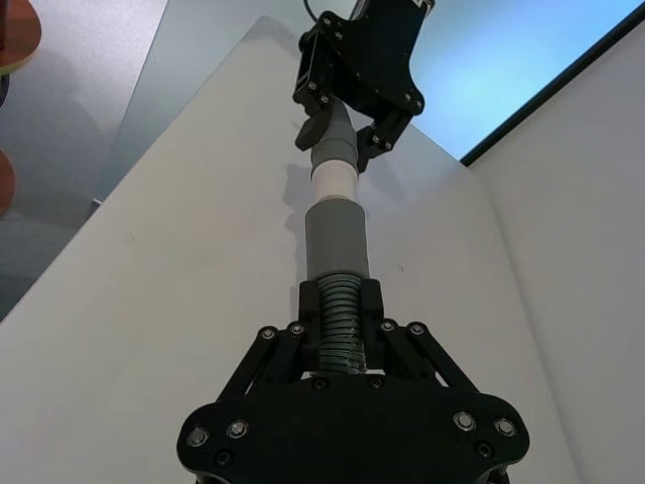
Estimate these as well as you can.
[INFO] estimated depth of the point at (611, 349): 519 mm
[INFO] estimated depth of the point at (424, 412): 107 mm
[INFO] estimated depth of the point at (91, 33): 1473 mm
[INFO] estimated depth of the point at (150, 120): 925 mm
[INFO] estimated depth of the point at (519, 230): 745 mm
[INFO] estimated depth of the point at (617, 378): 500 mm
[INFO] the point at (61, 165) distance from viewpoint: 1132 mm
